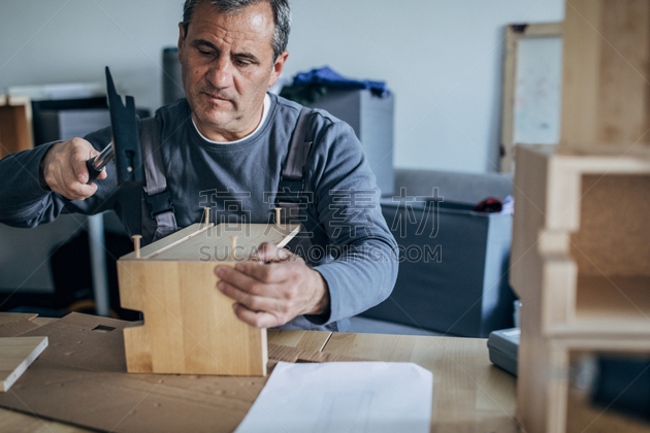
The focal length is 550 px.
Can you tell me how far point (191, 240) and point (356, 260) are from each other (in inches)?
12.9

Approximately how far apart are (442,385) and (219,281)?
35cm

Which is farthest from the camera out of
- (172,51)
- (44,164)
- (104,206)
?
(172,51)

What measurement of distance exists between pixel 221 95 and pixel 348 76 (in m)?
1.39

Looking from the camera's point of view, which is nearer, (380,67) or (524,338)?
(524,338)

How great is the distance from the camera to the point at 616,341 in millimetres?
538

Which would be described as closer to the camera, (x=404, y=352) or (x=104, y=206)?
(x=404, y=352)

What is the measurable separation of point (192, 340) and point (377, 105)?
167 cm

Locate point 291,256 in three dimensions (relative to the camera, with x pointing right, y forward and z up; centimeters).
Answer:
(-6, 101, -7)

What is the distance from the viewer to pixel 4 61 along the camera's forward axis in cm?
297

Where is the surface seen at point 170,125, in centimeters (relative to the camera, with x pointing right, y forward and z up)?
(-38, 137, 23)

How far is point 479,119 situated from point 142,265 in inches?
77.8

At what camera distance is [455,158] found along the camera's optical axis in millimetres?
2517

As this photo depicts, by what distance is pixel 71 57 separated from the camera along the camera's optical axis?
2.87 meters

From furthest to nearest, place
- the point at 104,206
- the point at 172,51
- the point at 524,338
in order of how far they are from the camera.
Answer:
the point at 172,51, the point at 104,206, the point at 524,338

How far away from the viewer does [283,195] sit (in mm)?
1326

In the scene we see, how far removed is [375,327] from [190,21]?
1.17m

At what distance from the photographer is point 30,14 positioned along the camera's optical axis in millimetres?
2894

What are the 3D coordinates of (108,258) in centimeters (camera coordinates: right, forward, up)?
(-101, 255, -19)

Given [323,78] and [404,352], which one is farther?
[323,78]

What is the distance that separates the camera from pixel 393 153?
101 inches

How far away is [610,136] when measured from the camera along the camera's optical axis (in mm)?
583

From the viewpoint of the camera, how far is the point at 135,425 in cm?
68
